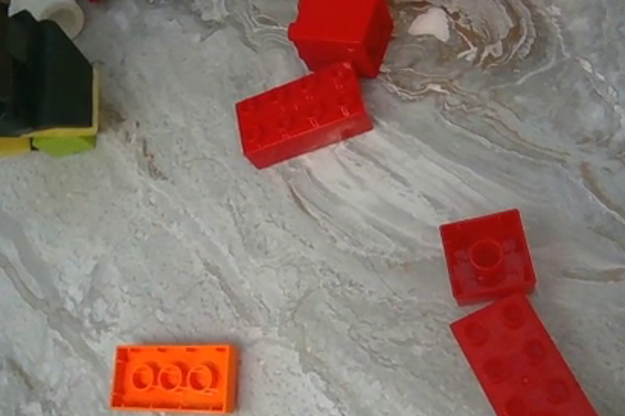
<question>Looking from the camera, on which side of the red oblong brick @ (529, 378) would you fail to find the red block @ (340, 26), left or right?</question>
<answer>right</answer>
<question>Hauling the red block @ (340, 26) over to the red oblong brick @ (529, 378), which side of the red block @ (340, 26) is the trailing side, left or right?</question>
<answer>left</answer>
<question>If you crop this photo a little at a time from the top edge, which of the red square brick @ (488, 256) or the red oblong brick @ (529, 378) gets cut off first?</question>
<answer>the red square brick</answer>
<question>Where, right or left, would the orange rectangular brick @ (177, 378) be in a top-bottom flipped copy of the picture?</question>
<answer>left</answer>
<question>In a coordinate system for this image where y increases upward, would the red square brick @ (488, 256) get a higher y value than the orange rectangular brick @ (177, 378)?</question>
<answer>yes</answer>
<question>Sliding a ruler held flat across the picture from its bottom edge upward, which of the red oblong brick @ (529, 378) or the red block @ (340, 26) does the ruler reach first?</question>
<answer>the red oblong brick</answer>
